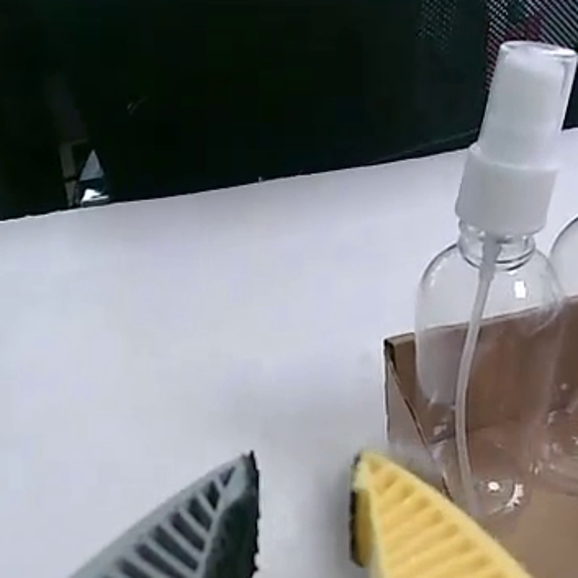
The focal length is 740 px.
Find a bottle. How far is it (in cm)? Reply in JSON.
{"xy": [492, 275], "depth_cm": 19.8}
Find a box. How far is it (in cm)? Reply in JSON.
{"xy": [564, 532], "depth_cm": 24.5}
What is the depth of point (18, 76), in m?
1.55
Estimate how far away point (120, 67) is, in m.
0.58
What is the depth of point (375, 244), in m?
0.40
